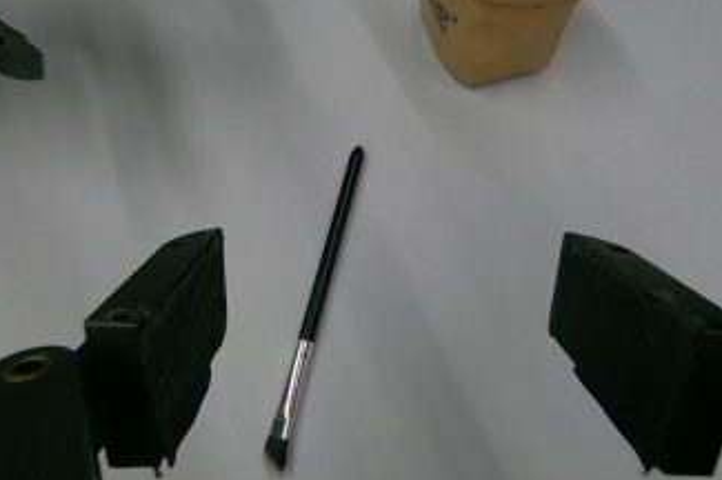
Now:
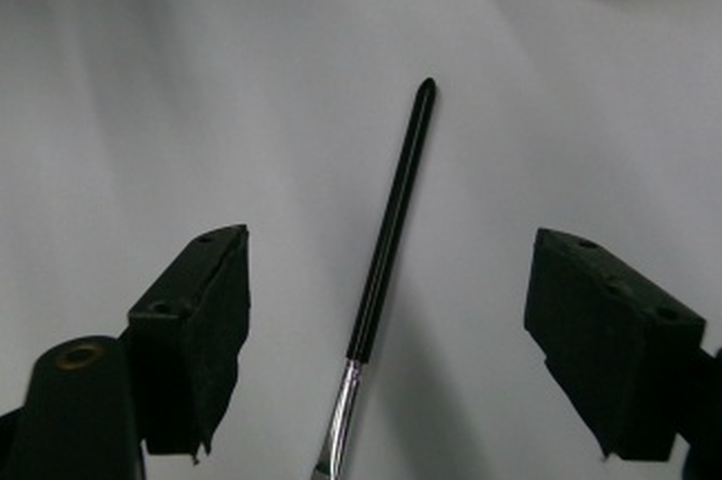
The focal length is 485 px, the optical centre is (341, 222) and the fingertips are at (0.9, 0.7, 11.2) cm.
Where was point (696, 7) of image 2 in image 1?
[544, 98]
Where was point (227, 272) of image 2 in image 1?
[197, 277]
